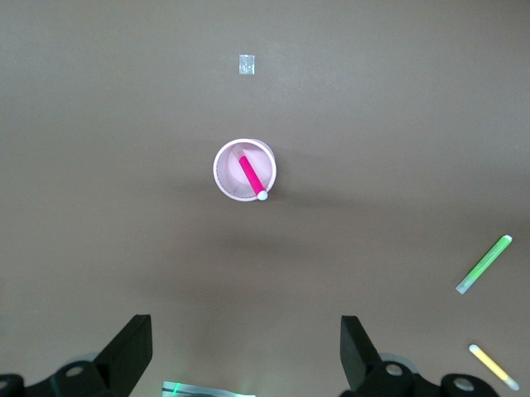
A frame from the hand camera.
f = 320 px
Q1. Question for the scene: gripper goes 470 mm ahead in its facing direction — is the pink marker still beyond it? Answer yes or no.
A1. no

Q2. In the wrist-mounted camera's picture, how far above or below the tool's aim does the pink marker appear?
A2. up 80 mm

